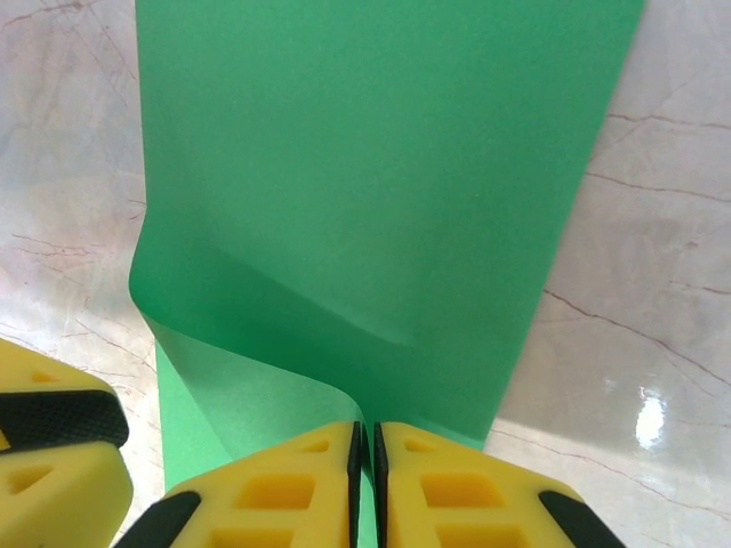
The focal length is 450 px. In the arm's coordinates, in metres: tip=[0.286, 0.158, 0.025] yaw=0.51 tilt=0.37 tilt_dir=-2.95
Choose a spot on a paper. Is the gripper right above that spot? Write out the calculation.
Paper: pixel (377, 170)
Going straight down, the gripper lands at: (390, 400)
Error right in the image ≈ -0.002 m
Error up in the image ≈ 0.054 m
Image right, in the arm's axes = (cos(yaw), sin(yaw)) = (cos(0.51), sin(0.51)) = (0.873, 0.488)
Image up, in the arm's axes = (-sin(yaw), cos(yaw)) = (-0.488, 0.873)
Move = error right * image right + error up * image up = -0.002 * (0.873, 0.488) + 0.054 * (-0.488, 0.873) = (-0.028, 0.046) m
Goal = tip + move = (0.286, 0.158) + (-0.028, 0.046) = (0.258, 0.204) m
Distance to move = sqrt((-0.028)^2 + 0.046^2) = 0.054 m
Lined up (within 0.02 m)? 0.054 >= 0.02, so no
